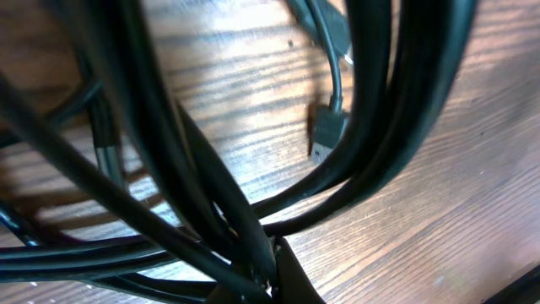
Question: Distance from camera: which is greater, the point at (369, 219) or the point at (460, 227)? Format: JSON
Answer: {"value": "point at (460, 227)"}

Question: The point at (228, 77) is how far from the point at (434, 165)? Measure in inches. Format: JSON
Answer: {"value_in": 6.2}

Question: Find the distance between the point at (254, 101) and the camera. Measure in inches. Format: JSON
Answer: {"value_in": 4.6}

